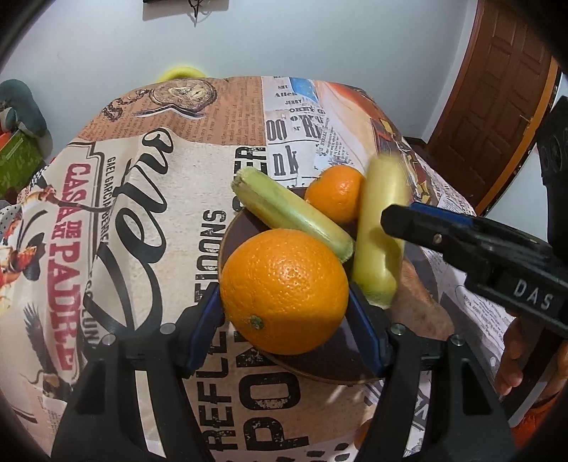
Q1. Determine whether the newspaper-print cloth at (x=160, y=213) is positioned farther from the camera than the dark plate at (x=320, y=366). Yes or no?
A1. Yes

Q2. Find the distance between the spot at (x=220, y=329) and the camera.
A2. 138 mm

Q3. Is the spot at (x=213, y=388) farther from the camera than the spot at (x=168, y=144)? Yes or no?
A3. No

